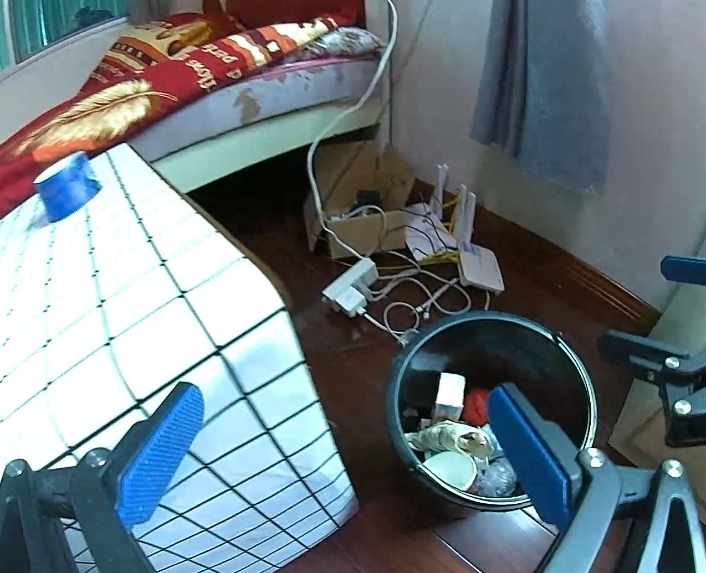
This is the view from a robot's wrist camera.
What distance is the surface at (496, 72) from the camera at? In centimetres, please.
50.5 cm or so.

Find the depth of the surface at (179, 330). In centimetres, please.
Looks like 14.3 cm.

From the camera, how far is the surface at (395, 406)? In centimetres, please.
Maybe 31.8 cm.

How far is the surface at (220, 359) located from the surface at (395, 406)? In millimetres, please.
The distance is about 218 mm.

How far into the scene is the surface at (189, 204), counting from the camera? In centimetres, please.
About 23.2 cm from the camera.

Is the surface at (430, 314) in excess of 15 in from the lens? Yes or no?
Yes

